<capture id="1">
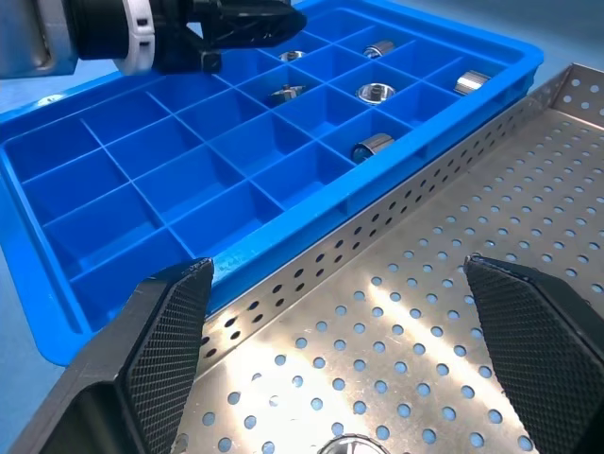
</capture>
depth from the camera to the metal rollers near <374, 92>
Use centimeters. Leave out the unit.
31.3

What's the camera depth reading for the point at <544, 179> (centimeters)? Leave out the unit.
28.7

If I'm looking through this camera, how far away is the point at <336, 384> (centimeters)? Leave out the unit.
19.9

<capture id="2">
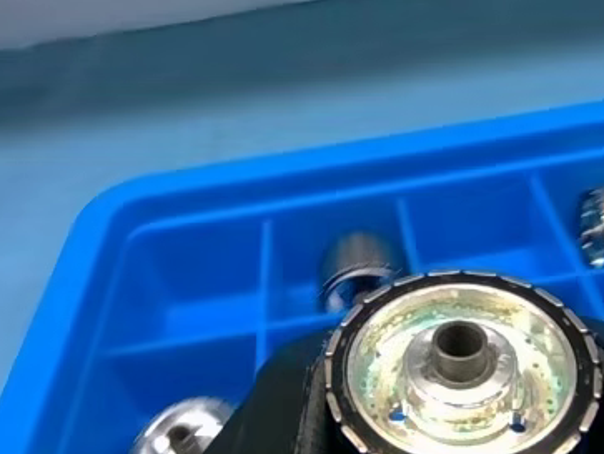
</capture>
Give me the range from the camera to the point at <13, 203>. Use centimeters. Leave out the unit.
36.2

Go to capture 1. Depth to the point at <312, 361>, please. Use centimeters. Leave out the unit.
20.6

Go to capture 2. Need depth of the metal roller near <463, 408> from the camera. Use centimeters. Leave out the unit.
8.1

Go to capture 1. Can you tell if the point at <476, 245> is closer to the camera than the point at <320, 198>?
No.

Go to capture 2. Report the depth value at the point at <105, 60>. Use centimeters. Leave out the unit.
48.1

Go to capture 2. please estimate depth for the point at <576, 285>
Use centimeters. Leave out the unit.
19.4

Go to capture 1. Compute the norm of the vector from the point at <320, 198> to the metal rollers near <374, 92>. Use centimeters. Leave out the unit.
15.7

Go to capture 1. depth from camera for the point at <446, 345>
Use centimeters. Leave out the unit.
20.8

